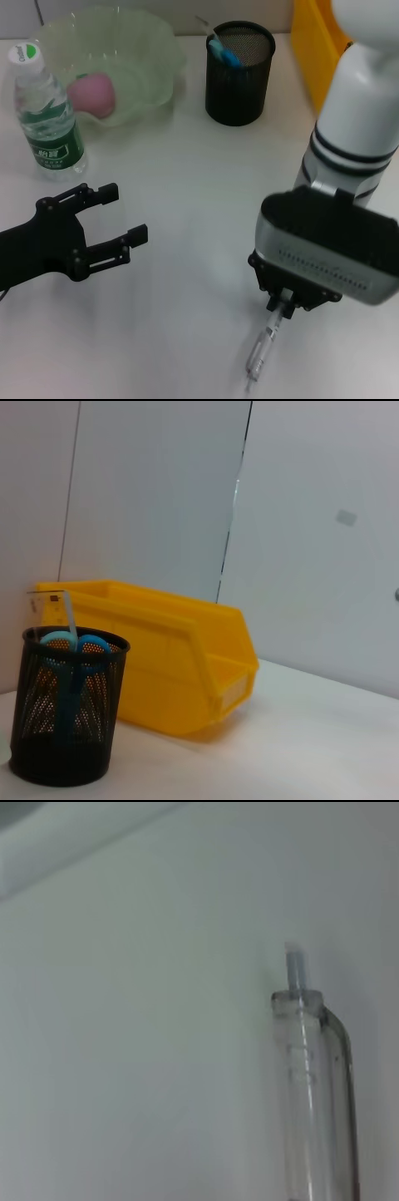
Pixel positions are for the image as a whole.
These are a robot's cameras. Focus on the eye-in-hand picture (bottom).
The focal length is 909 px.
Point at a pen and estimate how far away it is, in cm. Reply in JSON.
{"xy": [318, 1130], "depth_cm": 19.8}
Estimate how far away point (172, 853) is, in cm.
22.5
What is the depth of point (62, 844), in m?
0.767
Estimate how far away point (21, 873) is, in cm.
76.0
